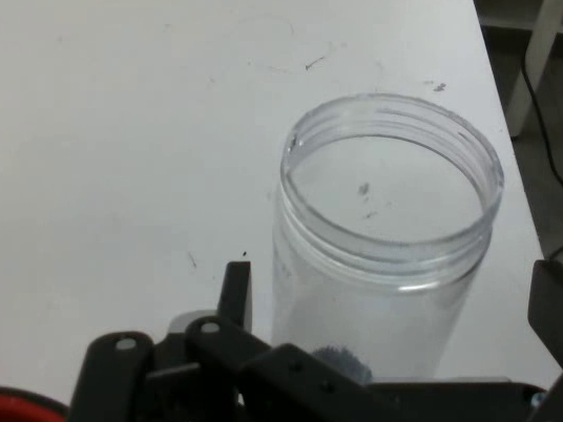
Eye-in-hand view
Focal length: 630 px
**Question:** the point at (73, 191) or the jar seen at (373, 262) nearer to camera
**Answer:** the jar seen at (373, 262)

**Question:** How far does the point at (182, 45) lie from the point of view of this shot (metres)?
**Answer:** around 0.516 metres

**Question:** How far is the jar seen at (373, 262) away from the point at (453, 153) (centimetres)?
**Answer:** around 5.2 centimetres

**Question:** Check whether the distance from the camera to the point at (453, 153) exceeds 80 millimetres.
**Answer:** yes

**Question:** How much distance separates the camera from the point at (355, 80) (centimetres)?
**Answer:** around 49.0 centimetres

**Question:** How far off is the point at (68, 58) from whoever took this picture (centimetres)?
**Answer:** around 50.0 centimetres

